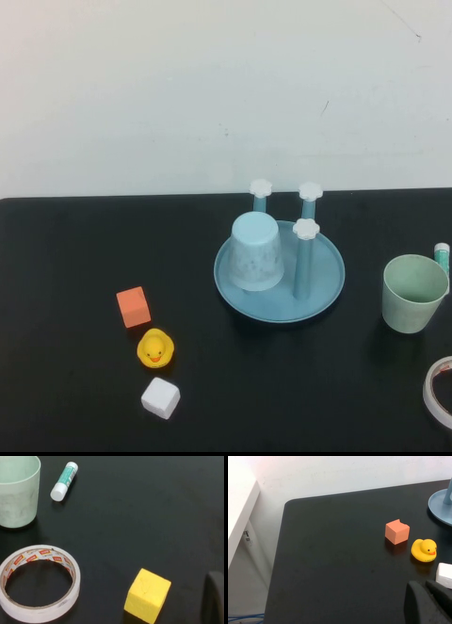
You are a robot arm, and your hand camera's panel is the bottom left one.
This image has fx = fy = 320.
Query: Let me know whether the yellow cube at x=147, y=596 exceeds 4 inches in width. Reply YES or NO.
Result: NO
